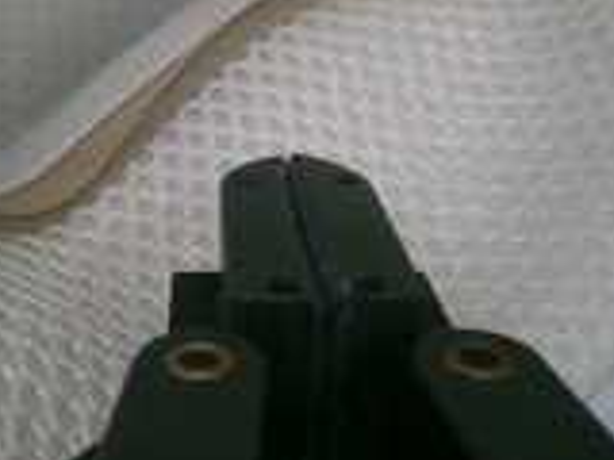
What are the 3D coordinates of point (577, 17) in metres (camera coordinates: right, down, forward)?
(0.051, -0.041, 0.163)

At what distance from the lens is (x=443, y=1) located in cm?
16.7

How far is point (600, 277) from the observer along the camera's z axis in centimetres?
13.3

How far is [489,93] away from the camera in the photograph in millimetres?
159

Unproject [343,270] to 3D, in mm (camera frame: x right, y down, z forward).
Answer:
(3, 4, 79)

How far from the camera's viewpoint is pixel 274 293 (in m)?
0.08

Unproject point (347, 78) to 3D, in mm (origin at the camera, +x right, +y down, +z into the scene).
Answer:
(7, -28, 155)

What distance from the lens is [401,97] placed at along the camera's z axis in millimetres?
156

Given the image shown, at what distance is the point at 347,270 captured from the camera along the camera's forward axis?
0.260 feet

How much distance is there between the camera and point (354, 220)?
0.292ft

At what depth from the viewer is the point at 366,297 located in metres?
0.08

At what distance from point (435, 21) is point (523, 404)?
112mm

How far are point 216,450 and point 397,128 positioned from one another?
100 millimetres

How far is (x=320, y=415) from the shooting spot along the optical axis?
7.9 centimetres
